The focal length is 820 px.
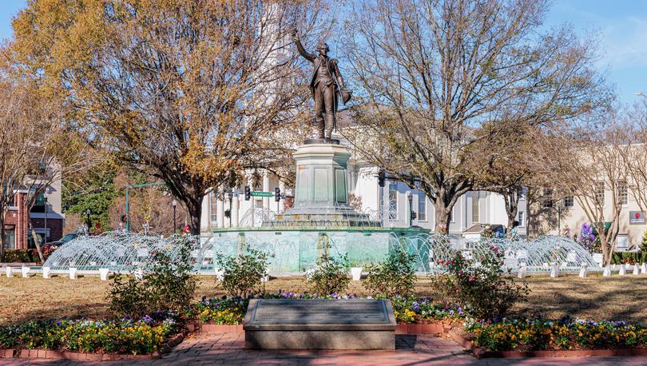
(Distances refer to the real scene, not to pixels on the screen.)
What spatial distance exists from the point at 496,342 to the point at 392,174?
28.7 meters

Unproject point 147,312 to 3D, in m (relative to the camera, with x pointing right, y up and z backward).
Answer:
(-2.62, -1.93, -12.22)

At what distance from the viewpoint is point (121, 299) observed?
493 inches

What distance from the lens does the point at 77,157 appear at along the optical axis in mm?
34375

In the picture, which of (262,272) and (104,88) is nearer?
(262,272)

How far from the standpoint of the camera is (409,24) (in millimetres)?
32562

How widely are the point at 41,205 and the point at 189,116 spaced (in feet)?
145

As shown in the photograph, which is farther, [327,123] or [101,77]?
[101,77]

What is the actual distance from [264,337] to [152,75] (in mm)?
22780

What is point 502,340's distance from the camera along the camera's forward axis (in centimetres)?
1062

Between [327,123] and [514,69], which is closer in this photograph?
[327,123]

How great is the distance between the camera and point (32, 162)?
34.0 meters

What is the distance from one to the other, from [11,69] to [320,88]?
55.0 ft

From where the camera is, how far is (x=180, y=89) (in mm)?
31156

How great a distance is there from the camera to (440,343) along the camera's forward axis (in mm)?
11477

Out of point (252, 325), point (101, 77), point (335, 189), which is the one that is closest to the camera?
point (252, 325)

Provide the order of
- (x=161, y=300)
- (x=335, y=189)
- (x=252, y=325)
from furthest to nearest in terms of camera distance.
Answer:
(x=335, y=189) > (x=161, y=300) > (x=252, y=325)

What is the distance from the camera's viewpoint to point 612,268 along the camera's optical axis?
26375 mm

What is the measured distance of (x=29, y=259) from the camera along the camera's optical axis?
43.5 metres

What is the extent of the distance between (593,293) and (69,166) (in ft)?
76.1

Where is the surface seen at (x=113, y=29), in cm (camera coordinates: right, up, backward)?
(-767, 560, -2998)

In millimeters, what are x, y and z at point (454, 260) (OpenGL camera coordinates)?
(2044, -1199, -12805)

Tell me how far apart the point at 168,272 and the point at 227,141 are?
18.7 m
